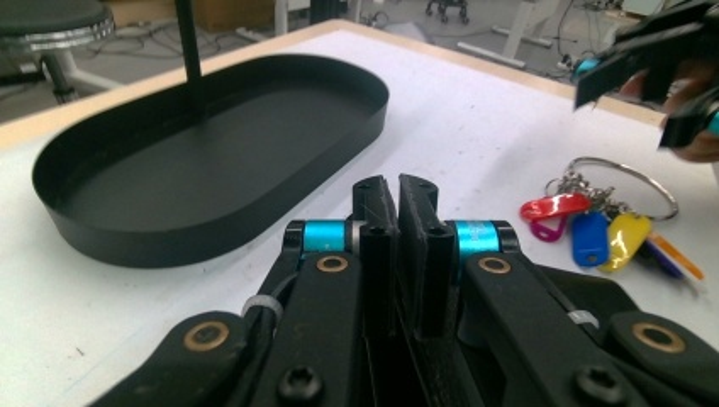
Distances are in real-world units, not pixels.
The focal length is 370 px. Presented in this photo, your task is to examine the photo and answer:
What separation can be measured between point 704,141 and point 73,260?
42.1 cm

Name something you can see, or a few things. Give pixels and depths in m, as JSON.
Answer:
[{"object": "keys", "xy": [594, 229], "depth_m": 0.254}]

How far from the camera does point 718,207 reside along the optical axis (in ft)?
1.046

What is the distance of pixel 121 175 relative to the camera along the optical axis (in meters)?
0.263

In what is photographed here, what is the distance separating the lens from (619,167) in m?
0.349

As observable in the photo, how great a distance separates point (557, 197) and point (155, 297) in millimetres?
274

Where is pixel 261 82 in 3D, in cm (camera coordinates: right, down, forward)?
(-10.3, -12.8, 38.9)

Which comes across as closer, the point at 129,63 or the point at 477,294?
the point at 477,294

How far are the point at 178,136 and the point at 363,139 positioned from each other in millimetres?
155

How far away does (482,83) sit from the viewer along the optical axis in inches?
18.70

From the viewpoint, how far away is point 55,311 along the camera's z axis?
18.3 centimetres

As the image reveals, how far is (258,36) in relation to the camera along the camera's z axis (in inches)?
90.47

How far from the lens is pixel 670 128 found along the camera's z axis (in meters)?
0.198

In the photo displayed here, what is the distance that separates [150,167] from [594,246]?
0.321m

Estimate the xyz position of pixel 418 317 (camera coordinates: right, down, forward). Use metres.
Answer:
(0.013, 0.026, 0.085)

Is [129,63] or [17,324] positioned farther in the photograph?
[129,63]

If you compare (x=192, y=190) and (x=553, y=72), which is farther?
(x=553, y=72)

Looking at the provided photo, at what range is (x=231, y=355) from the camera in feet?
0.175
